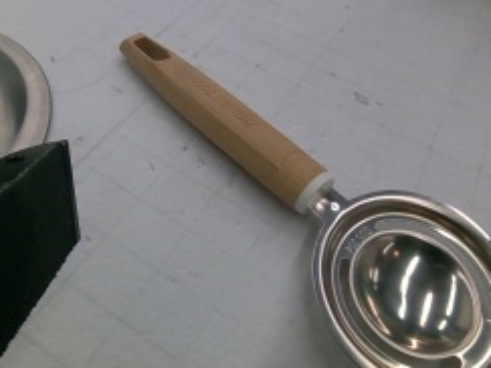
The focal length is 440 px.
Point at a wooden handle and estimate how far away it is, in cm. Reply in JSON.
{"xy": [271, 158], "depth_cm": 16.9}
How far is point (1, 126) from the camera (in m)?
0.181
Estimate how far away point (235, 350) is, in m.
0.140
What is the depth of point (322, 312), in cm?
14.1
